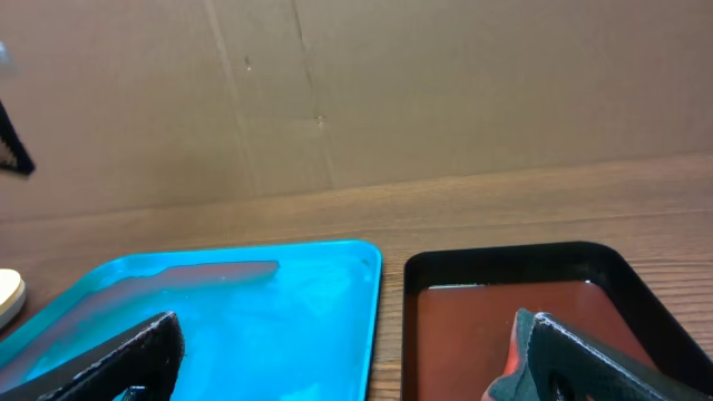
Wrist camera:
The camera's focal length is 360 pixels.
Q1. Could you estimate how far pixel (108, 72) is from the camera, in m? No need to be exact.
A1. 0.63 metres

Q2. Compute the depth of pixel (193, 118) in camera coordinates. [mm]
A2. 644 millimetres

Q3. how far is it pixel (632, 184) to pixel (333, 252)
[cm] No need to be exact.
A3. 42 centimetres

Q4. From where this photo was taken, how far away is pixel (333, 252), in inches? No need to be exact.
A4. 18 inches

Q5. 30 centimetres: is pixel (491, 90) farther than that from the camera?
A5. yes

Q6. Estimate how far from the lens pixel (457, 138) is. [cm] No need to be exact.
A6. 59 centimetres

